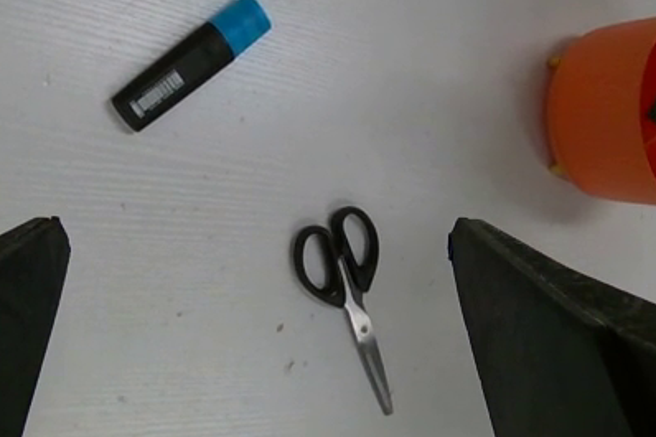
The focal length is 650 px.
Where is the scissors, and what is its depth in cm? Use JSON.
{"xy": [350, 276], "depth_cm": 43.6}
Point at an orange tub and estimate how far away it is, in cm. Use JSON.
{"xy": [610, 76], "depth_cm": 46.9}
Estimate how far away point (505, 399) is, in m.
0.116
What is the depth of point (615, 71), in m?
0.466
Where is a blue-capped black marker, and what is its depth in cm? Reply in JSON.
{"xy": [221, 40], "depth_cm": 37.3}
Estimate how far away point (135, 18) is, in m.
0.364
